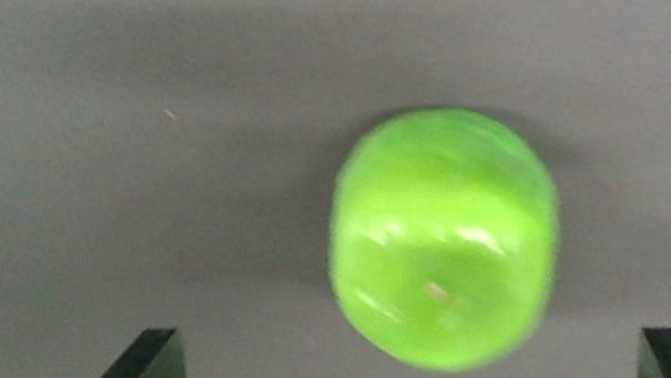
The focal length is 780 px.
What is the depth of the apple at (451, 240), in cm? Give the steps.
True size ≈ 6.6 cm
Edges: (330, 240), (558, 240)
Size in the image = 558 − 330 = 228 px
Depth = focal length × true size / size in the image = 780 × 6.6 / 228 = 22.6 cm
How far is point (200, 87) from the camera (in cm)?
27.4
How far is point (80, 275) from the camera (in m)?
0.296
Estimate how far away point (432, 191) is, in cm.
21.4
